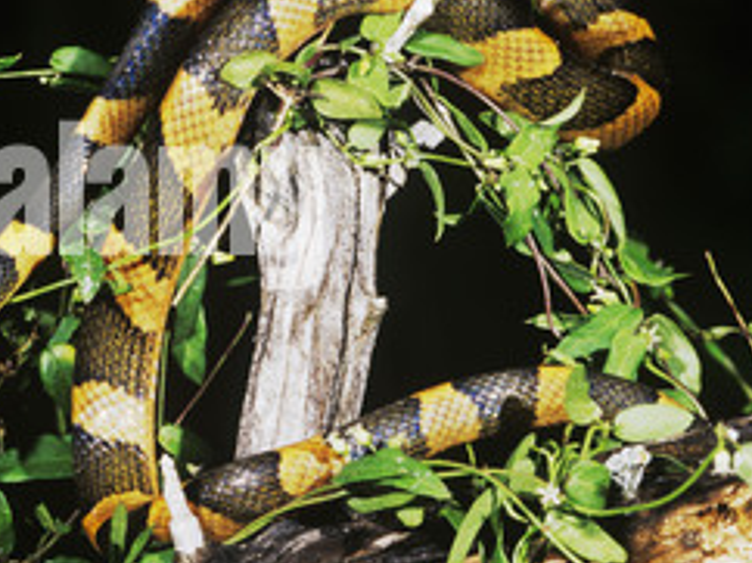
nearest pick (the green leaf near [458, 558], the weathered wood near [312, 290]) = The green leaf
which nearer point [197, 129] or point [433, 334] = Point [197, 129]
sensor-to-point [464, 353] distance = 22.4 in
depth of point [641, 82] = 20.1 in
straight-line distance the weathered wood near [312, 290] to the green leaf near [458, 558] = 4.1 in
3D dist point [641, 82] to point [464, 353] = 4.8 in
